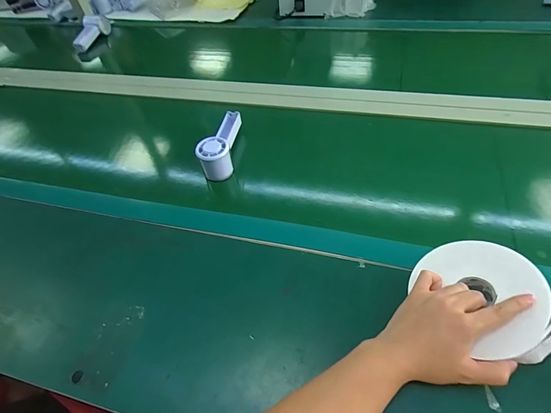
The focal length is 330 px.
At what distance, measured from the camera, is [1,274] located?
90.3 centimetres

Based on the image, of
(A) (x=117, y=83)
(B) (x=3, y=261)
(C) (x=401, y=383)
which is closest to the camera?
(C) (x=401, y=383)

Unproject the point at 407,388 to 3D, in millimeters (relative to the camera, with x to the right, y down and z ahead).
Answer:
(134, 183, 331)

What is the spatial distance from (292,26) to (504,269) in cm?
92.5

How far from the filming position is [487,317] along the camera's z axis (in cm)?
33.5

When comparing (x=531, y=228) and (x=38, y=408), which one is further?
(x=38, y=408)

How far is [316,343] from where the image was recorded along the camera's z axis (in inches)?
28.65

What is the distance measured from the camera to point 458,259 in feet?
1.327

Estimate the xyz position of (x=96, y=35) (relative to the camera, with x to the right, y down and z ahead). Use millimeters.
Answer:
(-549, -526, 1006)

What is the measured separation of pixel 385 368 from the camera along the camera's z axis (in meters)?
0.328

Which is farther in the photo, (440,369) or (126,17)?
(126,17)

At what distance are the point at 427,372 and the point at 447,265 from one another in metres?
0.134

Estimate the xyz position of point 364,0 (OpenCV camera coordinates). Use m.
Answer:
(0.265, -0.614, 0.973)

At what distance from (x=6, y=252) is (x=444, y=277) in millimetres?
1021

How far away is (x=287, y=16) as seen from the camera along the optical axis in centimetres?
99.2

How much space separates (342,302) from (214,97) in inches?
57.29

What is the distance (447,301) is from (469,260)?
81mm

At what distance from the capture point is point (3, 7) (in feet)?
4.572

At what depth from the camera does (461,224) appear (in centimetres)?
49.1

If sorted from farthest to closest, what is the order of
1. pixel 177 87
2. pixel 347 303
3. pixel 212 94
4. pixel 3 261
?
pixel 212 94
pixel 177 87
pixel 3 261
pixel 347 303

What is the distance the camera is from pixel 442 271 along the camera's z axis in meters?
0.400

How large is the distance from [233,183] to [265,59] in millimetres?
742

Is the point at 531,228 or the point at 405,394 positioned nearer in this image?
the point at 405,394
